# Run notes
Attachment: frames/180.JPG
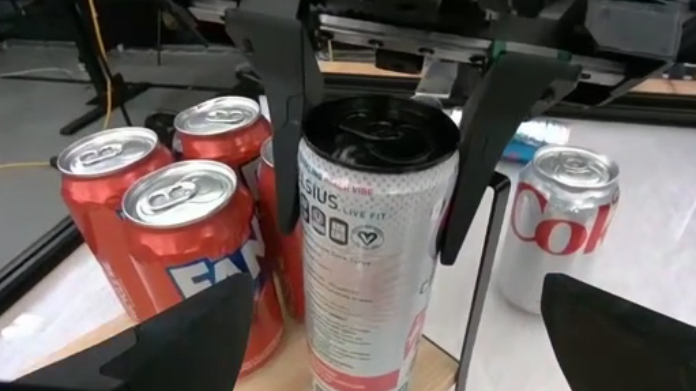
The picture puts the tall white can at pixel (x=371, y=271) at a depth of 155 mm.
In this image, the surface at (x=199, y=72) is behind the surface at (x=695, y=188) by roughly 2822 mm.
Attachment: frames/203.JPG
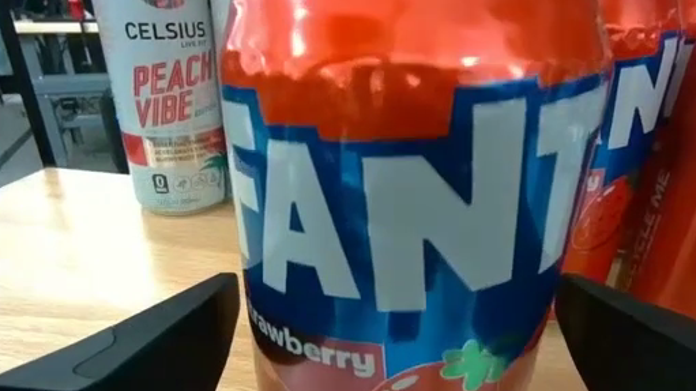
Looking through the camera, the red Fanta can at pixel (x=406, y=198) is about 61 mm away.
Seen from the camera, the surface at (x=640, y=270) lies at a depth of 157 mm.
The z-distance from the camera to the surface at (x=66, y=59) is 3396 mm.
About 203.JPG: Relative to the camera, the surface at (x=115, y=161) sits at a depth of 2693 mm.
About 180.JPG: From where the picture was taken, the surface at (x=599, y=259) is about 388 mm away.
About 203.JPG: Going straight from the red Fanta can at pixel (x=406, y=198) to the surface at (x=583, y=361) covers 64 mm.
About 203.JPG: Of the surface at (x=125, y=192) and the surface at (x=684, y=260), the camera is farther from the surface at (x=125, y=192).
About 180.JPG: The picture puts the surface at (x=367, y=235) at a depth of 146 mm.
